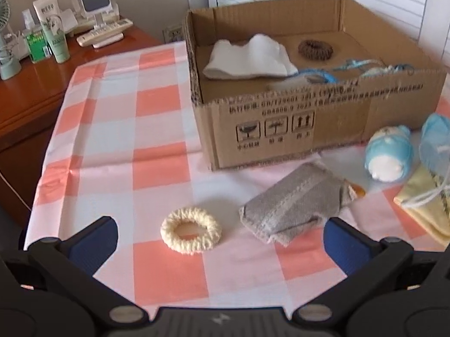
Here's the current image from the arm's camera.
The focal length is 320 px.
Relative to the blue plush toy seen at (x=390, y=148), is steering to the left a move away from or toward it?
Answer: away from
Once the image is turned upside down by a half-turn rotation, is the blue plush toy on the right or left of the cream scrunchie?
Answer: left
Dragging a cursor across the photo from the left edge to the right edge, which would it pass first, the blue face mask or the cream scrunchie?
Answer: the cream scrunchie
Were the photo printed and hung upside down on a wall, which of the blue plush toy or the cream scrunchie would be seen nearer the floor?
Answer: the blue plush toy
